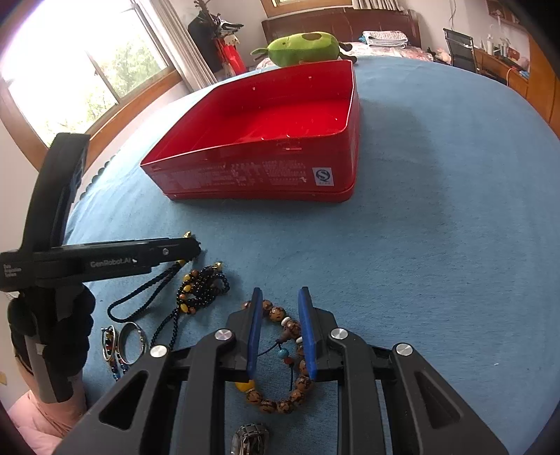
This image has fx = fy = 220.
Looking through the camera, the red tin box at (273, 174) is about 173 millimetres away.
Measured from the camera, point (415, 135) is 196 millimetres away.
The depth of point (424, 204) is 153 millimetres.
